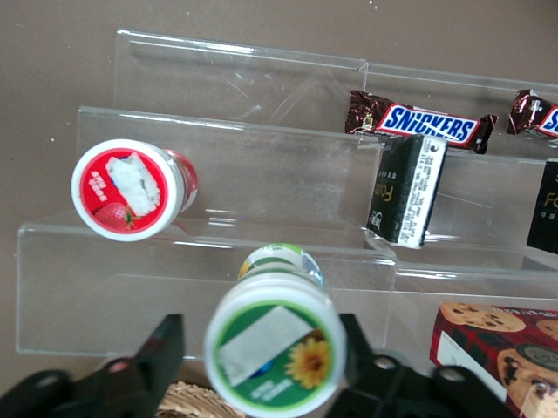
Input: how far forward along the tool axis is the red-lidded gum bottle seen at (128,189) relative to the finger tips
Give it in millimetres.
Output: 27
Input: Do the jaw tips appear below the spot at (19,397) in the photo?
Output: no
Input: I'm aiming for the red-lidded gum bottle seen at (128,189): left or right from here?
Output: left
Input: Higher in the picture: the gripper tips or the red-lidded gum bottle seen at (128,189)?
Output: the red-lidded gum bottle seen at (128,189)
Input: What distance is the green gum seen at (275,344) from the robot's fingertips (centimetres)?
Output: 2.9
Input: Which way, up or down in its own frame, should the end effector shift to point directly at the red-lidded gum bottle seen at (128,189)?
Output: up
